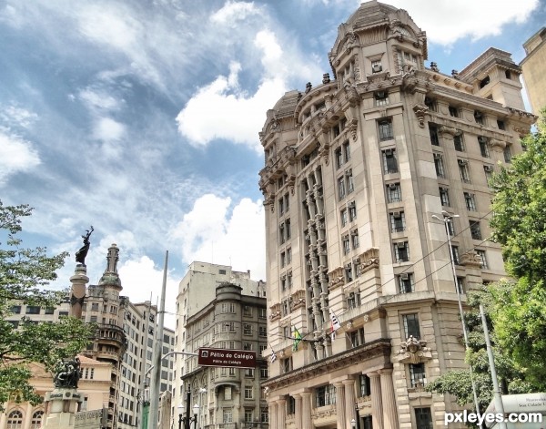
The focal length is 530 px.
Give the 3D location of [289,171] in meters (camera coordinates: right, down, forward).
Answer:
(1.98, -5.03, 62.59)

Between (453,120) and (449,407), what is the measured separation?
90.8 feet

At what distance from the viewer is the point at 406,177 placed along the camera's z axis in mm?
46906

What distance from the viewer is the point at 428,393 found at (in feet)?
128

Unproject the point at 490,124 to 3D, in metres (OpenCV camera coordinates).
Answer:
(22.44, -9.32, 55.00)

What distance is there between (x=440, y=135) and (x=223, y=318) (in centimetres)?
4029

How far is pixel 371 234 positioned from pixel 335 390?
14286 mm

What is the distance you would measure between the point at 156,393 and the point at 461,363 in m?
27.2

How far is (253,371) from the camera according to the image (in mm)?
73062

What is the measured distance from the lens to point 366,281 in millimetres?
45344

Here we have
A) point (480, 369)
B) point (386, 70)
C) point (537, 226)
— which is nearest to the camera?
point (537, 226)

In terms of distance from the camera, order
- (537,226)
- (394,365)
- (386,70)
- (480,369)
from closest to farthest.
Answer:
1. (537,226)
2. (480,369)
3. (394,365)
4. (386,70)

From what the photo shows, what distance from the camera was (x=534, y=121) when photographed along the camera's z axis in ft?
185

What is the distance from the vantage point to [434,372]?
39.3 m

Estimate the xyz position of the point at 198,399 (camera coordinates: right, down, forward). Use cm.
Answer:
(-1028, 2561, 7375)

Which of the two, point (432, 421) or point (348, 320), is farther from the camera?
point (348, 320)

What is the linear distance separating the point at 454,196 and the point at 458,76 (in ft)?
77.4

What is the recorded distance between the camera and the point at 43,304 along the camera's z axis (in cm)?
2452

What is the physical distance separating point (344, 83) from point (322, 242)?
1703cm

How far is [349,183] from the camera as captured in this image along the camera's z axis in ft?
170

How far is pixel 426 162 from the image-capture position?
158 ft

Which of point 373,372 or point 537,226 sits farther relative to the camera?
point 373,372
